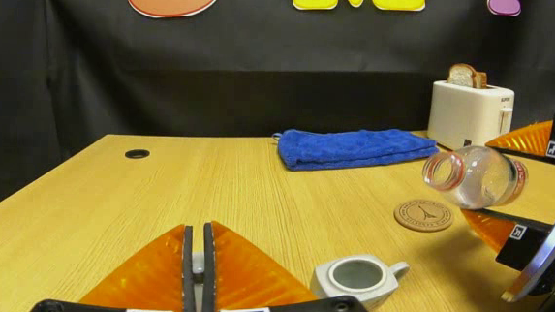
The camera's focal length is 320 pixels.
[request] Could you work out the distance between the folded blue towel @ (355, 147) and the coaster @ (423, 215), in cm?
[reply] Close to 25.3 cm.
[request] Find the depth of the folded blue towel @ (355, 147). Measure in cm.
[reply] Roughly 61.7 cm.
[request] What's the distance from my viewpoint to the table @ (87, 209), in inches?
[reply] I'd estimate 14.4 in.
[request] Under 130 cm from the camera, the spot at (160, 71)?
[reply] yes
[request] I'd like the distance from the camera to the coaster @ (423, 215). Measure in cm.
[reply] 39.8 cm.
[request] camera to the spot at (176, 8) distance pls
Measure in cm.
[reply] Roughly 65.7 cm.
